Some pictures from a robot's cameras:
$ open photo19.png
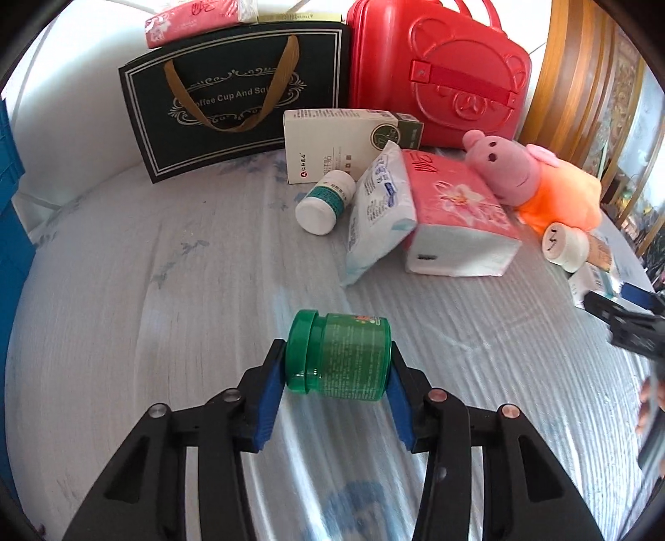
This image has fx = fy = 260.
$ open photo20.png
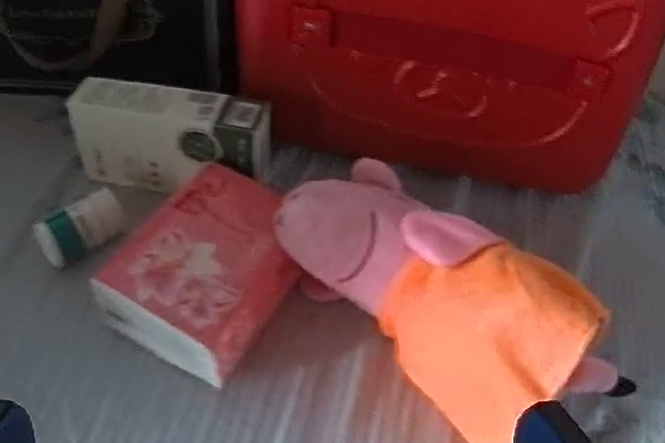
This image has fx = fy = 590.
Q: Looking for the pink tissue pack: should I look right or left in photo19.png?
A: Right
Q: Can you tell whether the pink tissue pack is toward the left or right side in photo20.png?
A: Left
